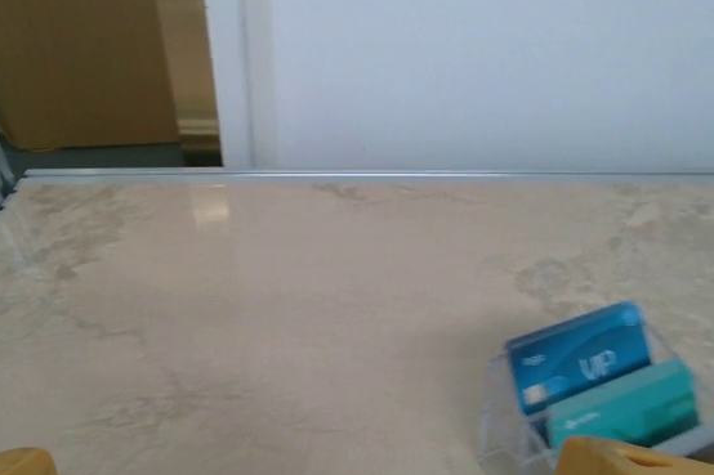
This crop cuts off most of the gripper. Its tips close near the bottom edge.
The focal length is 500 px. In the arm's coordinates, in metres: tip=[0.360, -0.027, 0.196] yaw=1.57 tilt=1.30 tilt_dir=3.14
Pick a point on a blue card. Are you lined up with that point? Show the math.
Blue card: at (578, 361)
Going straight down, the gripper lands: below the image
Error right in the image ≈ 0.147 m
Error up in the image ≈ 0.122 m
Image right, in the arm's axes = (cos(yaw), sin(yaw)) = (cos(1.57), sin(1.57)) = (0.001, 1.000)
Image up, in the arm's axes = (-sin(yaw), cos(yaw)) = (-1.000, 0.001)
Move = error right × image right + error up × image up = 0.147 × (0.001, 1.000) + 0.122 × (-1.000, 0.001) = (-0.122, 0.147) m
Target = tip + move = (0.360, -0.027) + (-0.122, 0.147) = (0.238, 0.120) m
Distance to move = √((-0.122)² + 0.147²) = 0.191 m
Lined up (within 0.02 m)? 0.191 ≥ 0.02, so no
